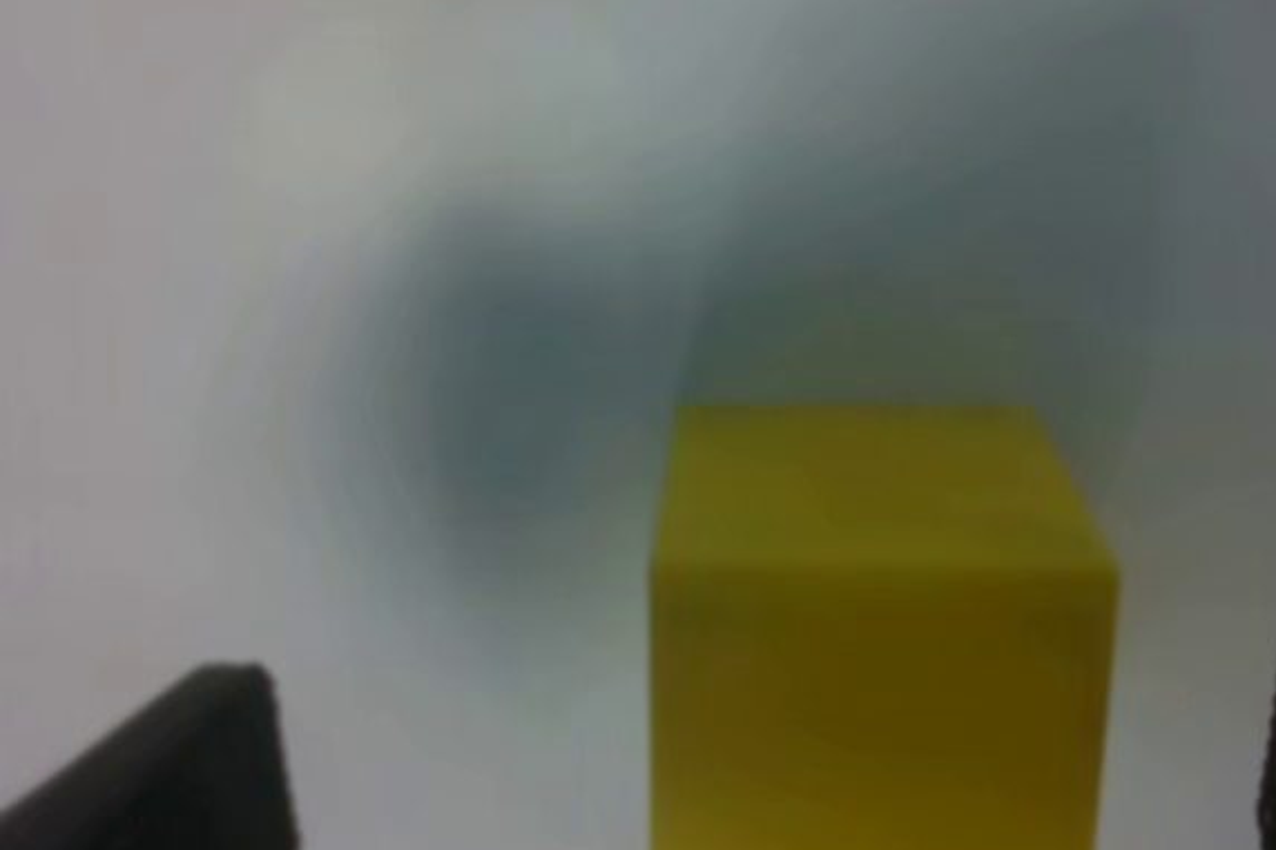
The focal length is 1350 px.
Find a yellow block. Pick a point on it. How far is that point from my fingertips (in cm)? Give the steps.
Where the fingertips would meet: at (746, 710), depth ≈ 12.0 cm
Yellow block: at (882, 636), depth ≈ 11.5 cm
Ahead = object depth - fingertip depth = 11.5 - 12.0 = -0.5 cm
Right of the fingertips ≈ 1.1 cm
Down from the fingertips ≈ -0.8 cm
Total distance = √(ahead² + right² + down²) = √((-0.5)² + 1.1² + (-0.8)²) = 1.4 cm
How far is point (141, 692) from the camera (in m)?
0.159
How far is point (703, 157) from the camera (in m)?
0.141
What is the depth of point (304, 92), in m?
0.140
